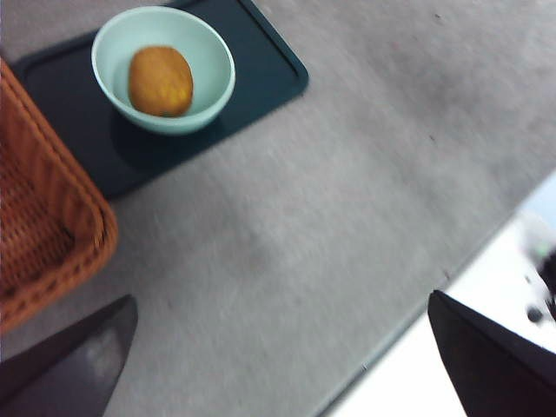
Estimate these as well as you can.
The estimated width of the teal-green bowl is 5 inches.
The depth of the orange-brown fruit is 14 inches.
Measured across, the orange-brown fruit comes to 2 inches.
